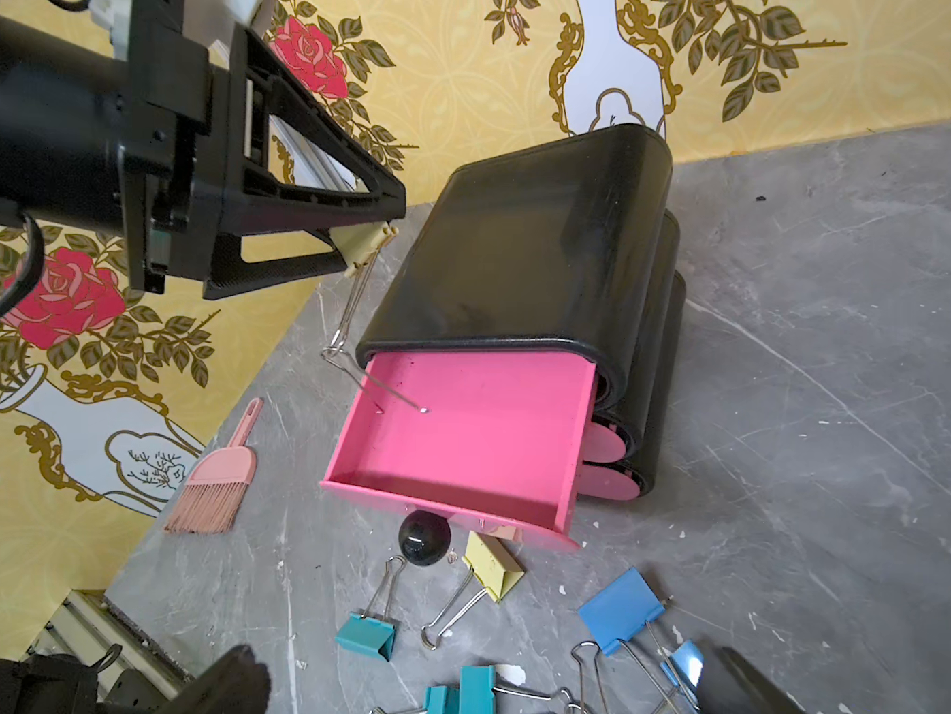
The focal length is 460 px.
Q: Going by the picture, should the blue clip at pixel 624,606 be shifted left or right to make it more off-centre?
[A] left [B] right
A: [B]
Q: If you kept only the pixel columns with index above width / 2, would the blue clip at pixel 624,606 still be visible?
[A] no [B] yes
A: [B]
